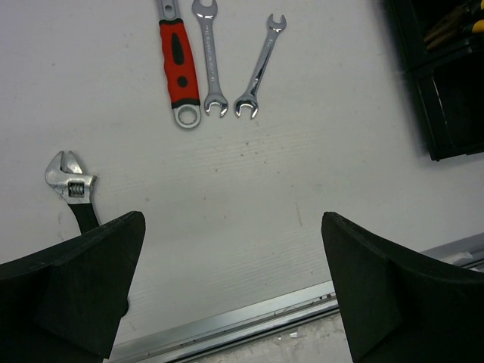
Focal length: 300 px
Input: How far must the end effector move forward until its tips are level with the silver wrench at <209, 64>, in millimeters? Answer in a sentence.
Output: The approach depth from the fingertips to the silver wrench at <209, 64> is about 261 mm.
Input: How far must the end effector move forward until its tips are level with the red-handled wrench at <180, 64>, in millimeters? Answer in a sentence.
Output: The approach depth from the fingertips to the red-handled wrench at <180, 64> is about 243 mm.
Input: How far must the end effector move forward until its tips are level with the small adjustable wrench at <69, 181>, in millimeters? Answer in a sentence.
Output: The approach depth from the fingertips to the small adjustable wrench at <69, 181> is about 119 mm.
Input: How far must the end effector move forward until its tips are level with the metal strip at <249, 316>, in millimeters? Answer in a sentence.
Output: The approach depth from the fingertips to the metal strip at <249, 316> is about 16 mm.
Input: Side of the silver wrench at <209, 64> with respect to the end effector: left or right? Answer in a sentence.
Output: To line up with the silver wrench at <209, 64>, the gripper must shift left.
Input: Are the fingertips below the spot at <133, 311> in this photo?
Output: No.
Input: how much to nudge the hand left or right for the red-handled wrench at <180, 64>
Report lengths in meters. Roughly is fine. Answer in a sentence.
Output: I need to move sideways to line up with the red-handled wrench at <180, 64>, and the move is 0.07 m left.
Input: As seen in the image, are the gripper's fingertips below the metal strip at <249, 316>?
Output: No.
